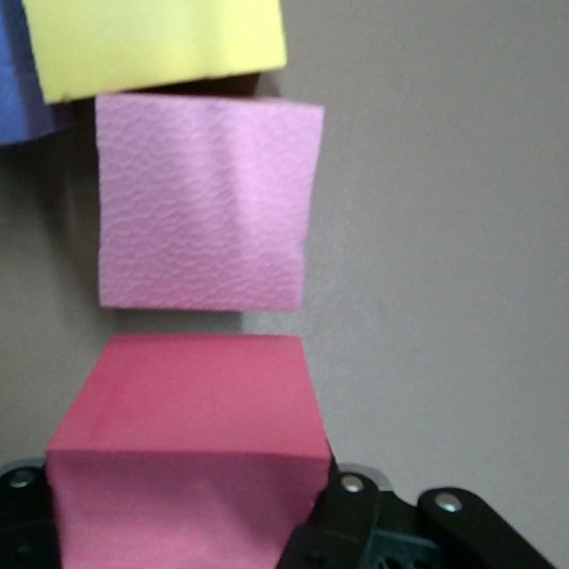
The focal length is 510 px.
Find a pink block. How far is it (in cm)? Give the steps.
Pixel: (204, 205)
Opposite edges: (203, 310), (210, 97)
Size in the image = sqrt((210 - 203)**2 + (310 - 97)**2) = 213 px
True size ~ 6.0 cm
Depth = focal length * true size / size in the image = 510 * 6.0 / 213 = 14.4 cm
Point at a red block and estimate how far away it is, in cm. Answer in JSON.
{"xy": [191, 397], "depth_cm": 13.1}
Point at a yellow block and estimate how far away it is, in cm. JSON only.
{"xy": [151, 7], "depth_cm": 12.6}
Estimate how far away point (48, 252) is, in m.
0.206
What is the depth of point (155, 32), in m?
0.128
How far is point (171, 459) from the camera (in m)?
0.110
